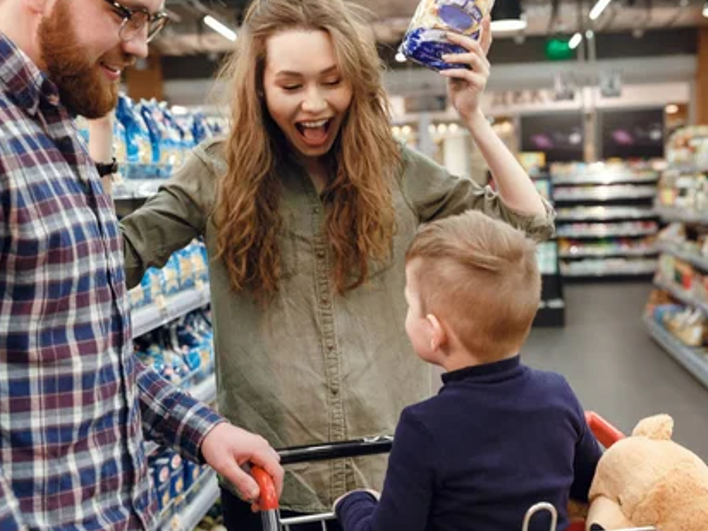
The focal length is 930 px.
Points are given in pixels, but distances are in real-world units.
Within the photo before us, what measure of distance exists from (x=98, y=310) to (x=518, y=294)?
2.02 ft

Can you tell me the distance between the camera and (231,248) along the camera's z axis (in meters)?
1.84

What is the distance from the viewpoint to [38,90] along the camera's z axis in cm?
118

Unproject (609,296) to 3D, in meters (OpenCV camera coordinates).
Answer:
(3.74, 0.45, 13.57)

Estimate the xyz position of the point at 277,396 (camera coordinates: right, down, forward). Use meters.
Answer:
(-0.16, 0.26, 1.87)

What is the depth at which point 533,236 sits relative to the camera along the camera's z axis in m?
1.89

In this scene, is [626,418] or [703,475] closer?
[703,475]

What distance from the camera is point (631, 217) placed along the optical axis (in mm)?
15628

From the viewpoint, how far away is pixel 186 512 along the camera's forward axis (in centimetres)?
327

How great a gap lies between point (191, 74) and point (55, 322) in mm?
18599

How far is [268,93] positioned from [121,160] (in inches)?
57.3

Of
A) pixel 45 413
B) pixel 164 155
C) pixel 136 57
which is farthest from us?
pixel 164 155

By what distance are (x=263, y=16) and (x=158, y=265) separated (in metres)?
0.55

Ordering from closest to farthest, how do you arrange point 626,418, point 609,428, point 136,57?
point 136,57
point 609,428
point 626,418

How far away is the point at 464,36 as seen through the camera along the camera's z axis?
69.3 inches

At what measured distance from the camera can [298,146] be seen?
6.10 feet

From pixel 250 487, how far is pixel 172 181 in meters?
0.75

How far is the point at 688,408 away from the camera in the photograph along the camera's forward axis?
6832 millimetres

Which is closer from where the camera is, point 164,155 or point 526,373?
point 526,373

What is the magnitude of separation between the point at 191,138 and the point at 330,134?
2.32m

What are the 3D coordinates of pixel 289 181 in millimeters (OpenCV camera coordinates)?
(-133, -173, 1915)

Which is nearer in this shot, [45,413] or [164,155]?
[45,413]

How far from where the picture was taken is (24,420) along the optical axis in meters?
1.11
